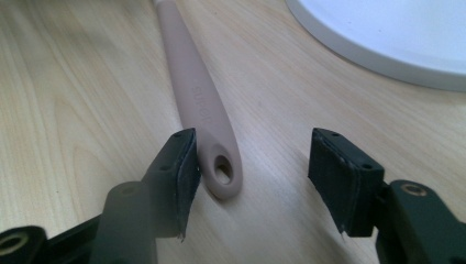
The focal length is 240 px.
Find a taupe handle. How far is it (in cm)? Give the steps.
Position in the image: (192, 94)
Edges: (177, 105), (216, 90)
Apparent span = √((216 - 177)² + (105 - 90)²) = 42 px
True span ≈ 2.2 cm
Distance from the camera = focal length × true span / apparent span = 240 × 2.2 / 42 = 12.6 cm
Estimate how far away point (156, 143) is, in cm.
12.8
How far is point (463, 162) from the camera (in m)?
0.110
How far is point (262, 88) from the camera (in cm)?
13.8
